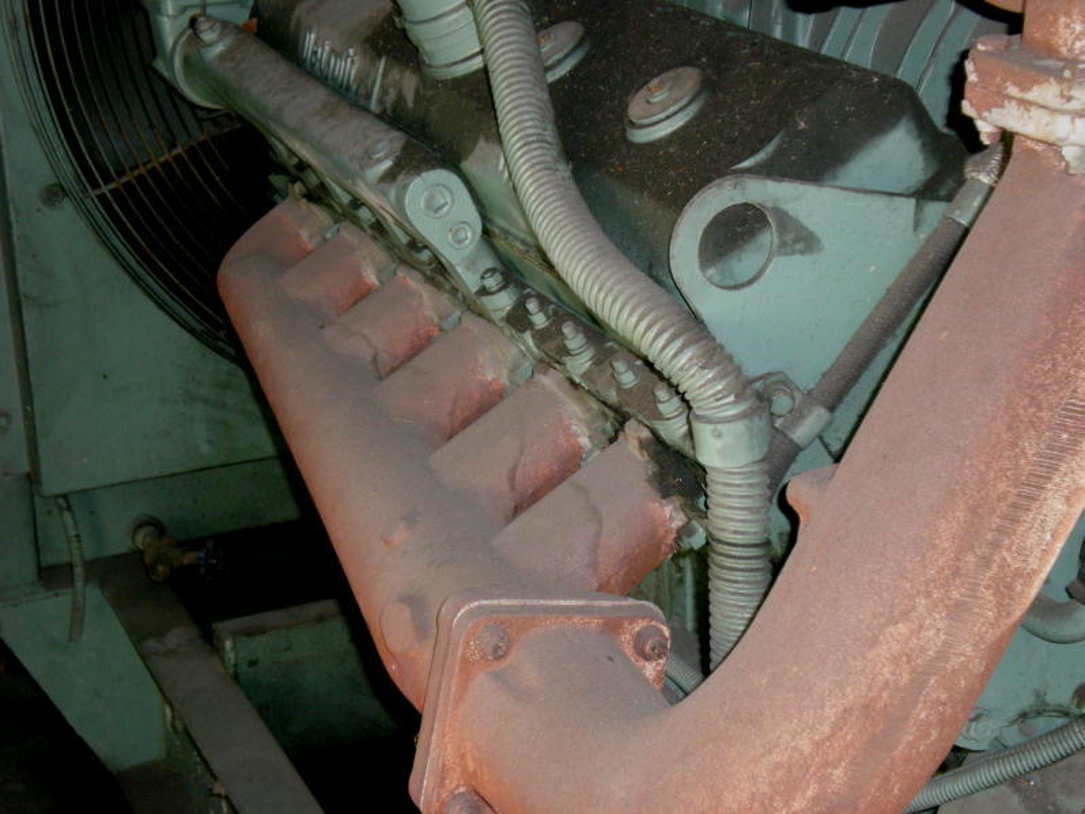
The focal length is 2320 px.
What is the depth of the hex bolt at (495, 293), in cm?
194.0
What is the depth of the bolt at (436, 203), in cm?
194.0
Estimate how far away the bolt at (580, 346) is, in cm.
182.0
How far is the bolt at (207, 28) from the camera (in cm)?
242.0
